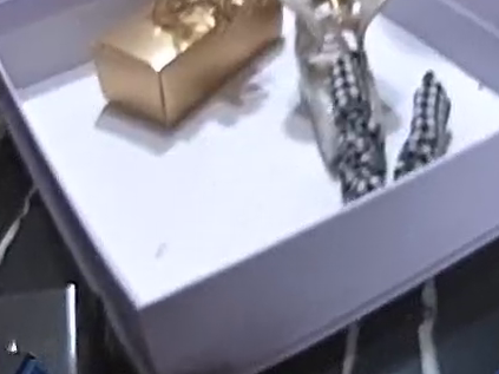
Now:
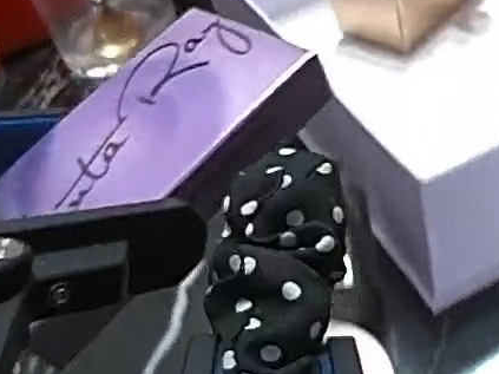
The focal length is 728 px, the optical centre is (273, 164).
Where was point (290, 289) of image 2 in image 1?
moved
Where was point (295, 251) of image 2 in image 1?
moved
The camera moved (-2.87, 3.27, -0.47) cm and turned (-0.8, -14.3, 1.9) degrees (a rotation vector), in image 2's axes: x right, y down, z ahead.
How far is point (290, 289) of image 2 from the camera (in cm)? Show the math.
Same point in image 1: it moved, so can't triangulate
Depth by eye ~ 11.6 cm
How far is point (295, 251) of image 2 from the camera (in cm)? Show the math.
Same point in image 1: it moved, so can't triangulate
Depth by eye ~ 12.6 cm
